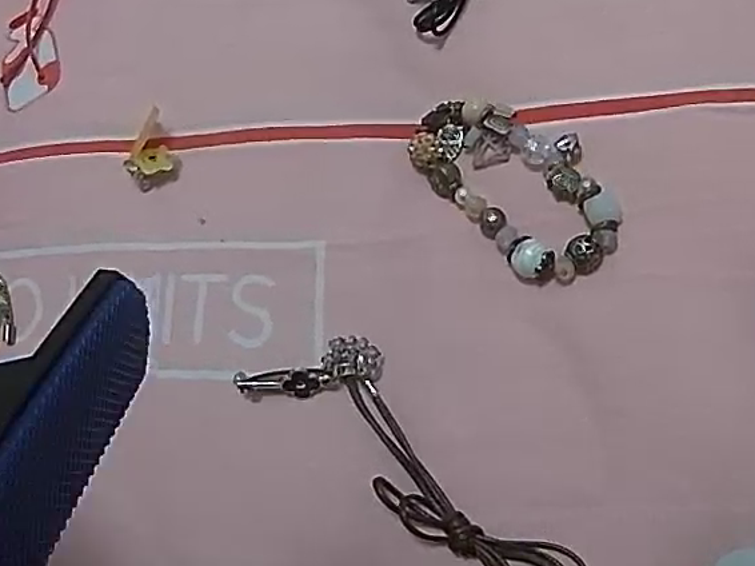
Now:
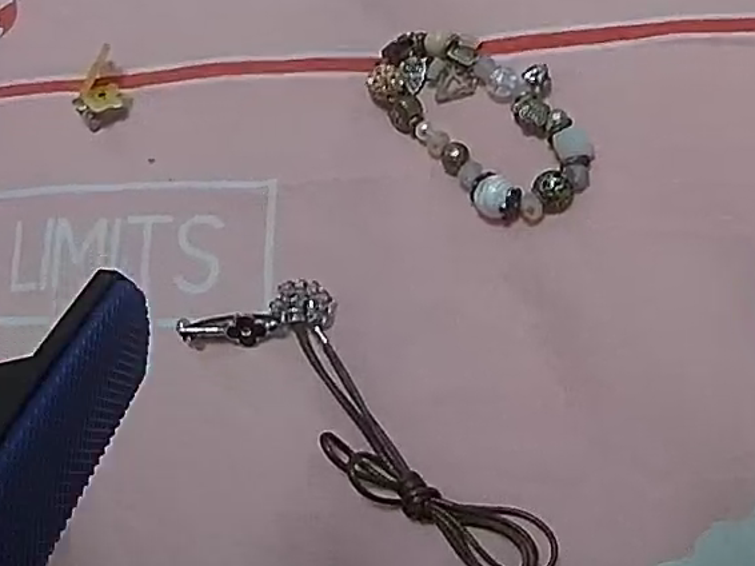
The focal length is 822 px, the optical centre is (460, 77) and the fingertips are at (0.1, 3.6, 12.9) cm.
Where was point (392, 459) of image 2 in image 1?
[439, 501]
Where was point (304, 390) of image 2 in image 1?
[357, 439]
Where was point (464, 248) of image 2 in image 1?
[502, 307]
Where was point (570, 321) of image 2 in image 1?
[600, 372]
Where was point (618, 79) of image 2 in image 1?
[644, 146]
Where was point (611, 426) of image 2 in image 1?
[638, 466]
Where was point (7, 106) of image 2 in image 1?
[55, 163]
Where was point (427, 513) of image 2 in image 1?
[471, 548]
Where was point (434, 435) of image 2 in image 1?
[473, 478]
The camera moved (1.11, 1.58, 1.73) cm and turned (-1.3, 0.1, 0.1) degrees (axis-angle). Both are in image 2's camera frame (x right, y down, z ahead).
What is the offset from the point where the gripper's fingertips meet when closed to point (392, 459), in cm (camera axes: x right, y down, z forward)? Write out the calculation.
Match in image 1: (439, 501)
Lens distortion: large, but it mostly cancels out here
Without the rotation = (439, 501) rotated by (1.3, -0.1, -0.1) degrees = (439, 478)
Shift in x = 439 - 392 = 47 px
Pixels from centre = 439 - 460 = -21 px
Depth = (focal length × move right - pixels from centre × move ahead) / shift = (822 × 1.11 - (-21) × 1.73) / 47 = (912.42 - (-36.33)) / 47 = 948.75 / 47 = 20.2 cm
Right of the camera ≈ -1.8 cm
Down from the camera ≈ 10.2 cm
From the fingertips = (right, down, depth) - fingertips = (-1.8, 10.2, 20.2) - (0.1, 3.6, 12.9) = (-1.9, 6.6, 7.3) cm
Between the fingers? no
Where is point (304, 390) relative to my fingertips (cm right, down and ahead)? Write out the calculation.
Match in image 1: (357, 439)
Lens distortion: large, but it mostly cancels out here
Without the rotation = (357, 439) rotated by (1.3, -0.1, -0.1) degrees = (357, 417)
Shift in x = 357 - 304 = 53 px
Pixels from centre = 357 - 460 = -103 px
Depth = (focal length × move right - pixels from centre × move ahead) / shift = (822 × 1.11 - (-103) × 1.73) / 53 = (912.42 - (-178.19)) / 53 = 1090.61 / 53 = 20.6 cm
Right of the camera ≈ -4.2 cm
Down from the camera ≈ 8.4 cm
From the fingertips = (right, down, depth) - fingertips = (-4.2, 8.4, 20.6) - (0.1, 3.6, 12.9) = (-4.3, 4.8, 7.7) cm
Between the fingers? no
